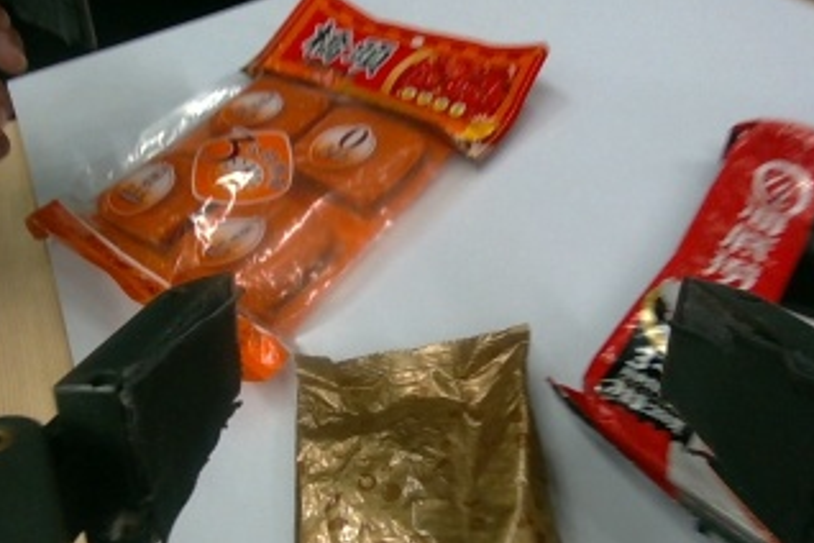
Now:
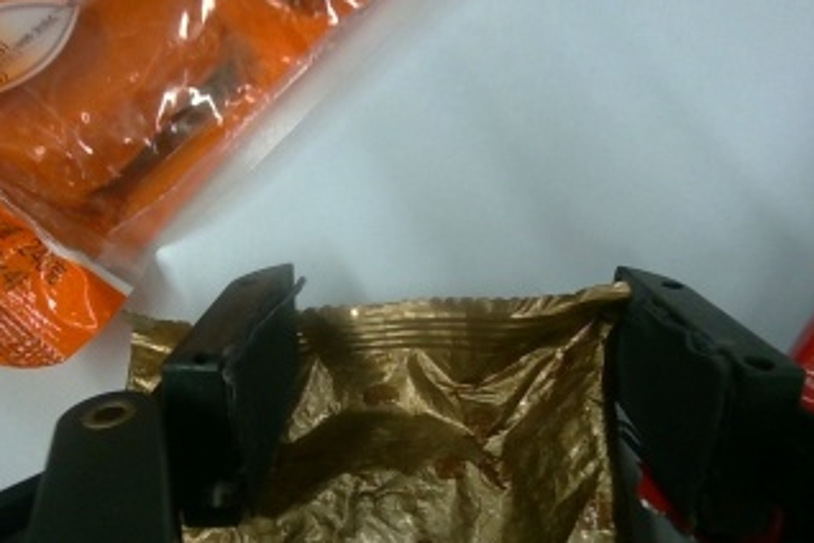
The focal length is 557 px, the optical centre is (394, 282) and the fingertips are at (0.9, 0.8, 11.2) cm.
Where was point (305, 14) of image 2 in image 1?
[370, 220]
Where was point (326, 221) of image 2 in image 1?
[383, 323]
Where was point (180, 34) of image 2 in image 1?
[310, 232]
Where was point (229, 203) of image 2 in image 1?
[333, 314]
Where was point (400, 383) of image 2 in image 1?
[429, 384]
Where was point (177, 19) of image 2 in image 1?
[308, 225]
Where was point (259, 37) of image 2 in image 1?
[348, 232]
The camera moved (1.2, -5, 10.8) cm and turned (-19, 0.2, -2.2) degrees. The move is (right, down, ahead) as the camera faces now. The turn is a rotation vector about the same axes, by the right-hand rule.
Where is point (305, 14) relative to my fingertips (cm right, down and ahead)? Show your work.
In image 1: (370, 220)
Lens distortion: small
Corrected for the turn = (370, 220) rotated by (19, -0.2, 2.2) degrees = (372, 17)
Shift in x = 372 - 305 = 67 px
Pixels from centre = 372 - 394 = -22 px
Depth = (focal length * move right - pixels from centre * move ahead) / shift = (557 * 1.2 - (-22) * 10.8) / 67 = (668.4 - (-237.6)) / 67 = 906 / 67 = 13.5 cm
Right of the camera = (x - centre x) * depth / focal length = (305 - 394) * 13.5 / 557 = -2.2 cm
Down from the camera = (y - centre y) * depth / focal length = (14 - 282) * 13.5 / 557 = -6.5 cm
From the fingertips = (right, down, depth) - fingertips = (-2.2, -6.5, 13.5) - (0.9, 0.8, 11.2) = (-3.1, -7.3, 2.3) cm
Is that point where the fingertips would close? no
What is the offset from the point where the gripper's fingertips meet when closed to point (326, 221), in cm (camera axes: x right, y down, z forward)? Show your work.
In image 1: (383, 323)
Lens distortion: small
Corrected for the turn = (383, 323) rotated by (19, -0.2, 2.2) degrees = (383, 134)
Shift in y = 134 - 221 = -87 px
Pixels from centre = 134 - 282 = -148 px
Depth = (focal length * move down - pixels from centre * move ahead) / shift = (557 * (-5) - (-148) * 10.8) / (-87) = (-2785 - (-1598.4)) / (-87) = -1186.6 / (-87) = 13.6 cm
Right of the camera = (x - centre x) * depth / focal length = (326 - 394) * 13.6 / 557 = -1.7 cm
Down from the camera = (y - centre y) * depth / focal length = (221 - 282) * 13.6 / 557 = -1.5 cm
From the fingertips = (right, down, depth) - fingertips = (-1.7, -1.5, 13.6) - (0.9, 0.8, 11.2) = (-2.6, -2.3, 2.4) cm
Is that point where the fingertips would close? no
